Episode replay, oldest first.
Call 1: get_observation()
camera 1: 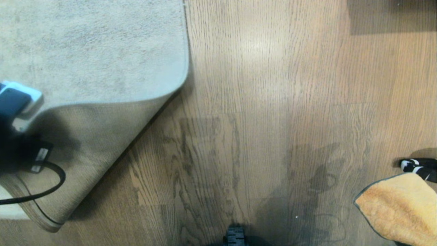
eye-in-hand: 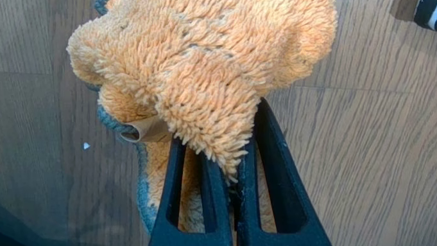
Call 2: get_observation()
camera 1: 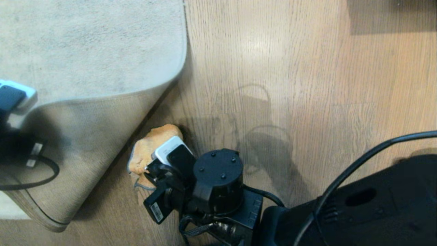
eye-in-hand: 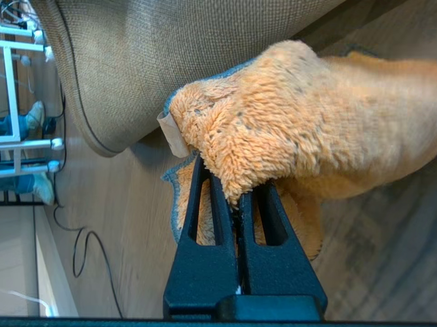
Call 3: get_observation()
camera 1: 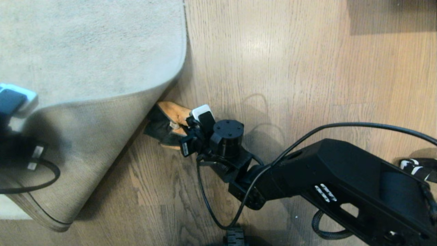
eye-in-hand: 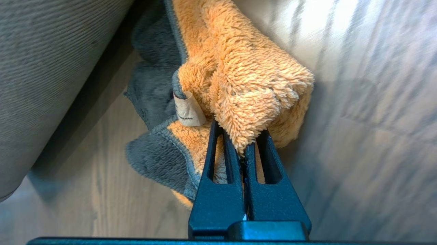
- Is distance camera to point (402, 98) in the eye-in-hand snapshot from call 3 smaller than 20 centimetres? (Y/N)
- Y
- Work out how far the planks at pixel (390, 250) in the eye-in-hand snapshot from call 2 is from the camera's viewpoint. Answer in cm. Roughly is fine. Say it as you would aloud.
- Twenty-five centimetres
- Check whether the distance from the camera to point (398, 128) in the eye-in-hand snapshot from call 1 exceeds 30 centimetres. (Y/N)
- Y
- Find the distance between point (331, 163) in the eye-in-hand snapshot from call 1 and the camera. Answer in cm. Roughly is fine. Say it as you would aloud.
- Forty-seven centimetres
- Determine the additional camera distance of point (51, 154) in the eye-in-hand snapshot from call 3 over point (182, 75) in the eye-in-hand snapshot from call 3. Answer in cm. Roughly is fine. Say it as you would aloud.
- Twenty-one centimetres
